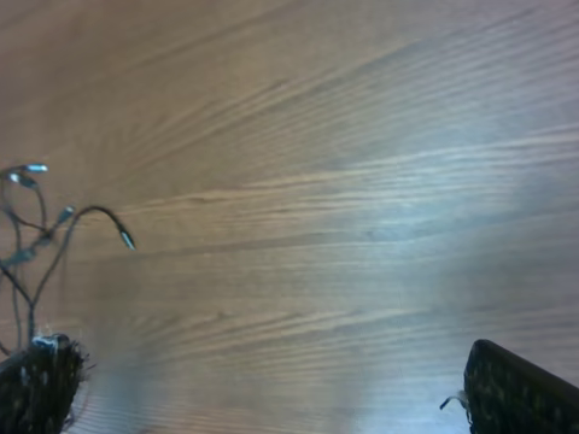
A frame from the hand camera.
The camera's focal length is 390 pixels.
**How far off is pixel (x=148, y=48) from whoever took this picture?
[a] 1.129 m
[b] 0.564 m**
[b] 0.564 m

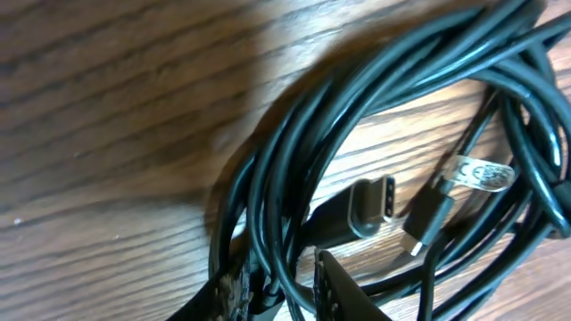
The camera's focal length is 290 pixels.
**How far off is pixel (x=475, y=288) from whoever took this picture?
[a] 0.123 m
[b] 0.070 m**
[a] 0.123 m

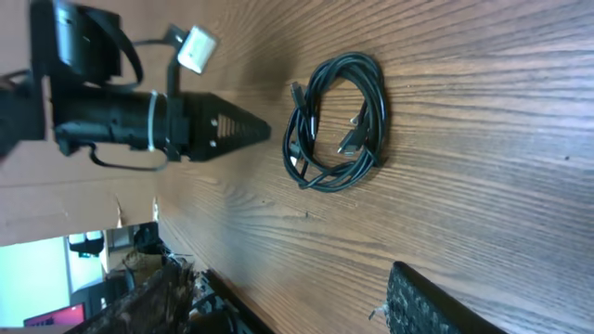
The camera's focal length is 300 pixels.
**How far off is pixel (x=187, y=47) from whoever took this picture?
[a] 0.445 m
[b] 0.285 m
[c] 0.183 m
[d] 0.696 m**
[b] 0.285 m

